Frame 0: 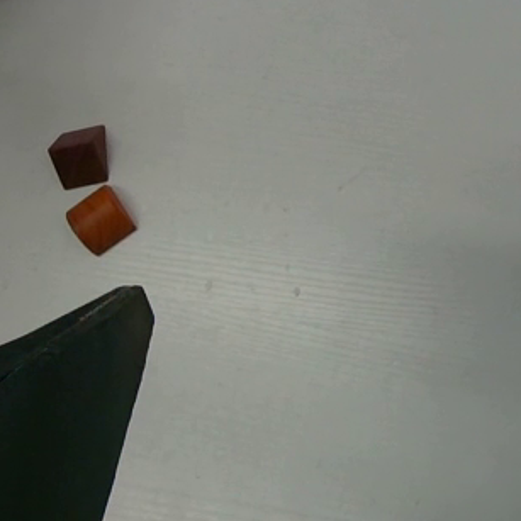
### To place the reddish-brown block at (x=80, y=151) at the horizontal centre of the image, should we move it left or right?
right

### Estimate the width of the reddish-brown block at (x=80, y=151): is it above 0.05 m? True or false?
false

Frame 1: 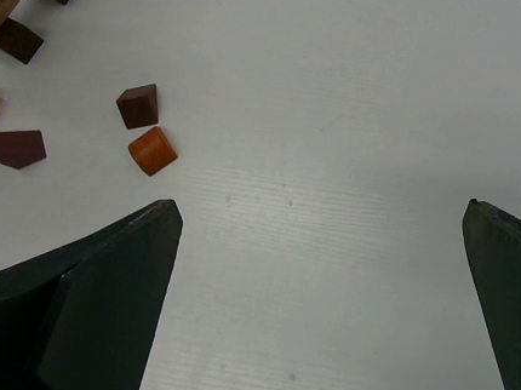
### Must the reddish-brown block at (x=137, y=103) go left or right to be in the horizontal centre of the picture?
right

